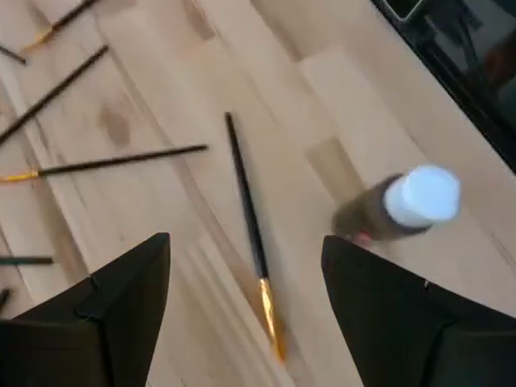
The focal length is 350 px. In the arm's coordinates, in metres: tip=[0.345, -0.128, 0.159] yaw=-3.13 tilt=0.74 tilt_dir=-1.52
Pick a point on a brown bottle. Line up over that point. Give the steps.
Brown bottle: at (400, 206)
Spot straight below the gripper: (240, 301)
Offset right in the picture ≈ 0.075 m
Offset up in the picture ≈ 0.034 m
Picture right, in the arm's axes = (cos(yaw), sin(yaw)) = (cos(-3.13), sin(-3.13)) = (-1.000, -0.012)
Picture up, in the arm's axes = (-sin(yaw), cos(yaw)) = (0.012, -1.000)
Move = offset right × picture right + offset up × picture up = 0.075 × (-1.000, -0.012) + 0.034 × (0.012, -1.000) = (-0.075, -0.035) m
New position = tip + move = (0.345, -0.128) + (-0.075, -0.035) = (0.270, -0.163) m
Distance to move = √((-0.075)² + (-0.035)²) = 0.083 m
Lined up before the move (within 0.02 m)? 0.083 ≥ 0.02, so no
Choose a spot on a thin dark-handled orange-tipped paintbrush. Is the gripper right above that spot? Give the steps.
Thin dark-handled orange-tipped paintbrush: at (253, 232)
Spot straight below the gripper: (240, 301)
Offset right in the picture ≈ 0.010 m
Offset up in the picture ≈ 0.047 m
Picture right, in the arm's axes = (cos(yaw), sin(yaw)) = (cos(-3.13), sin(-3.13)) = (-1.000, -0.012)
Picture up, in the arm's axes = (-sin(yaw), cos(yaw)) = (0.012, -1.000)
Move = offset right × picture right + offset up × picture up = 0.010 × (-1.000, -0.012) + 0.047 × (0.012, -1.000) = (-0.009, -0.047) m
New position = tip + move = (0.345, -0.128) + (-0.009, -0.047) = (0.336, -0.175) m
Distance to move = √((-0.009)² + (-0.047)²) = 0.048 m
Lined up (within 0.02 m)? 0.048 ≥ 0.02, so no
